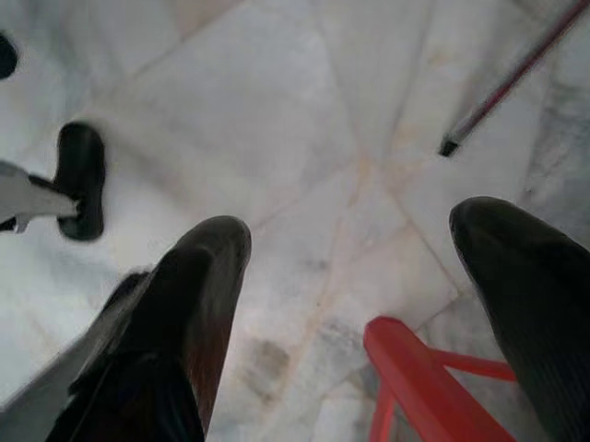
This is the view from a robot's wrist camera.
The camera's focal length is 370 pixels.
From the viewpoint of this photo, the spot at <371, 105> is 60.4 cm away.
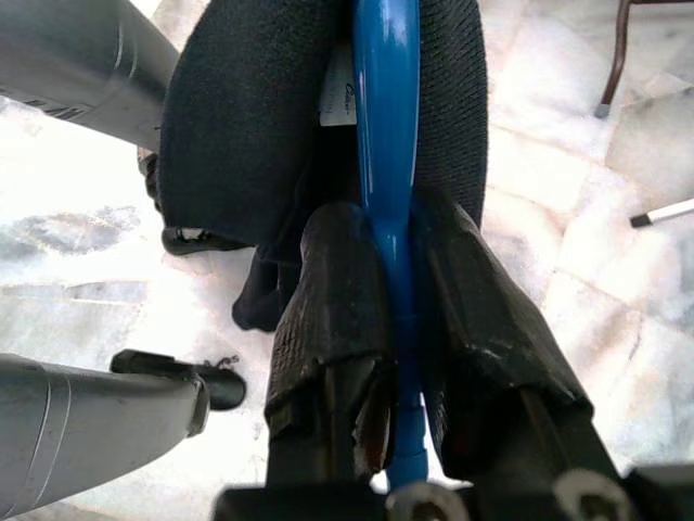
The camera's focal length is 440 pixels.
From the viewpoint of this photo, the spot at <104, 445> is 29.4 cm away.
